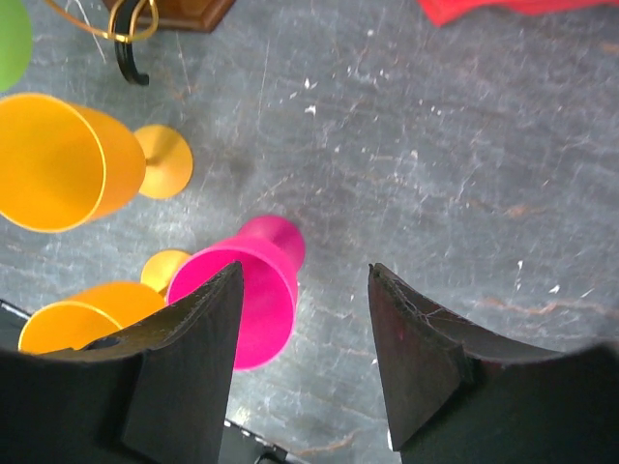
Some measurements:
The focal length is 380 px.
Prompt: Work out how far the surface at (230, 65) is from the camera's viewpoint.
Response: 36.8 centimetres

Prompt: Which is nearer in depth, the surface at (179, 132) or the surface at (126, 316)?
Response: the surface at (126, 316)

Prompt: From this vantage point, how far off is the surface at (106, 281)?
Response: 41.5 centimetres

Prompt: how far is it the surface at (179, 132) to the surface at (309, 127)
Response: 13.2 centimetres

